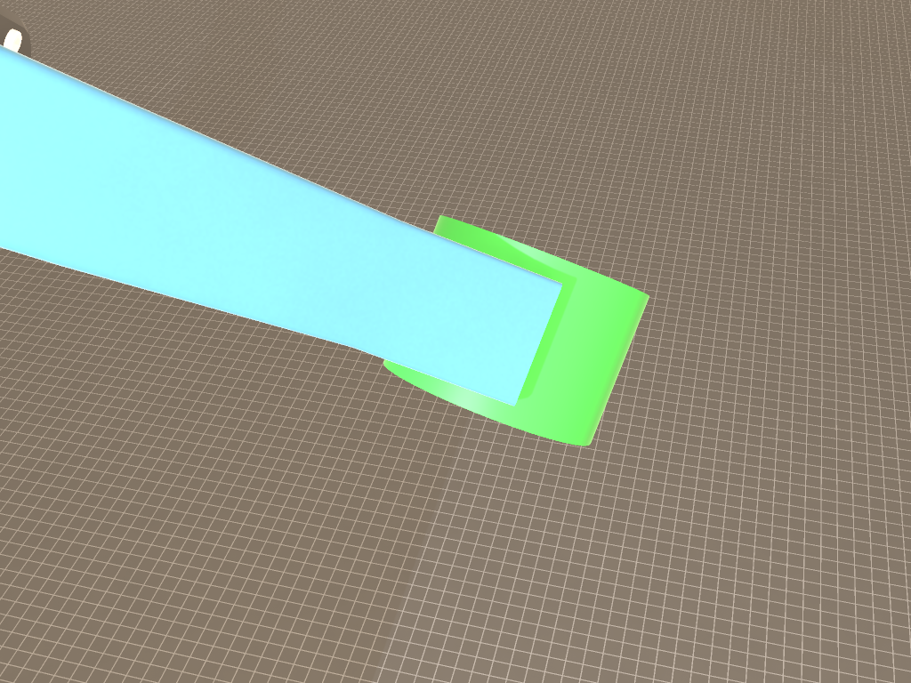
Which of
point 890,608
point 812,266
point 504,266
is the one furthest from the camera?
point 812,266

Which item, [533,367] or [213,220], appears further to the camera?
[533,367]

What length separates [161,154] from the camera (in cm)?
15.6

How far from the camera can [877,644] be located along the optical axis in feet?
4.015

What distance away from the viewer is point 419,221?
1.897 m

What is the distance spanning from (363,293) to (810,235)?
1.788 metres

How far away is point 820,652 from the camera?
1217 mm

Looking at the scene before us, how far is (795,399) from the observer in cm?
153.4

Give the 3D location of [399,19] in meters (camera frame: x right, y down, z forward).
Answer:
(-0.131, -0.760, 2.558)

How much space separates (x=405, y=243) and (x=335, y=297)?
0.047ft

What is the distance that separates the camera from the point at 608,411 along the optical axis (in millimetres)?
1522

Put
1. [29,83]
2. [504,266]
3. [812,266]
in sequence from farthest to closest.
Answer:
[812,266]
[504,266]
[29,83]

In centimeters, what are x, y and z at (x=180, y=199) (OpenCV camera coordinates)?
(-4.0, -2.1, 15.8)

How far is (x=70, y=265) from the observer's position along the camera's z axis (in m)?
0.154

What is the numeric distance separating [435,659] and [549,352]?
3.580ft

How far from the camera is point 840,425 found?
1.492m

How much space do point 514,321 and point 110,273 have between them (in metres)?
0.065

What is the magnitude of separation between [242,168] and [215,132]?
2.080 m

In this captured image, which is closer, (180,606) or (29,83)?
(29,83)

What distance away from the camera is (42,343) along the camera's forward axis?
5.440 ft

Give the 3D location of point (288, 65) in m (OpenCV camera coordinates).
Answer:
(-0.366, -0.606, 2.379)

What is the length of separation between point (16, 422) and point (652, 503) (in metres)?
0.885

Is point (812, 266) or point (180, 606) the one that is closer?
point (180, 606)
